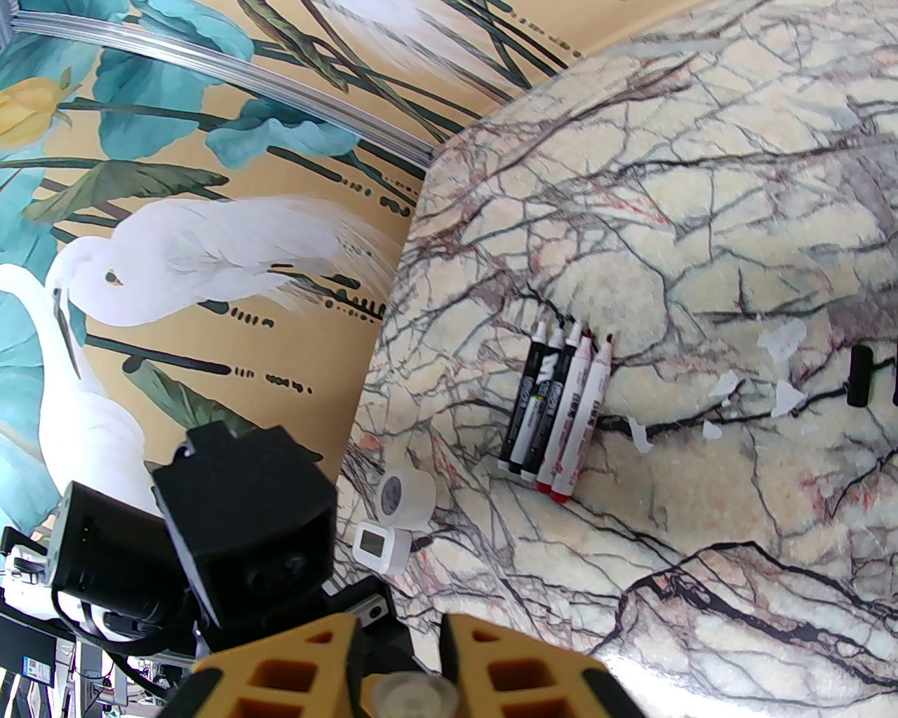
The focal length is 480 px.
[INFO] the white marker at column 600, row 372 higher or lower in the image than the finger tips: higher
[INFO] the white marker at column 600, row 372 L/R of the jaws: right
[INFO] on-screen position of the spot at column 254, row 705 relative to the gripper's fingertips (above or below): below
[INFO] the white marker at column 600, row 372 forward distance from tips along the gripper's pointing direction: 227 mm
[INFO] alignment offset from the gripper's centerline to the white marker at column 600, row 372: right by 139 mm and down by 69 mm
